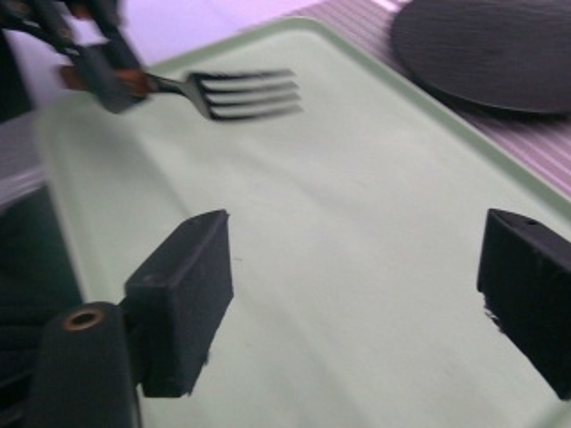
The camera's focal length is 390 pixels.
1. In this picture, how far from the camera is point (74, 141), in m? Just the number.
0.317
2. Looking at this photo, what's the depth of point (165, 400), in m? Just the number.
0.192
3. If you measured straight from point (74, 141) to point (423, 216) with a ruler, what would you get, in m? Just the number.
0.269
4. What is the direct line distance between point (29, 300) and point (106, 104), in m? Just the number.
0.122
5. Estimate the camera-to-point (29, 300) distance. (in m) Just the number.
0.236
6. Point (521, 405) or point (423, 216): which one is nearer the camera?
point (521, 405)
